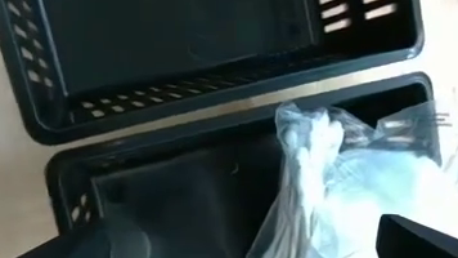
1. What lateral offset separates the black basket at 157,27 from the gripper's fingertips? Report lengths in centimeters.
Approximately 3.6 cm to the left.
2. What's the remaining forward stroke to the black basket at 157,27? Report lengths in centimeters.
10.3 cm forward.
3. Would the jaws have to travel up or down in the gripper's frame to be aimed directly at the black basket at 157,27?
You'd move up.
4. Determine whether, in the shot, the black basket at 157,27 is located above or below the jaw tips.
In the shot, the black basket at 157,27 is above the jaw tips.
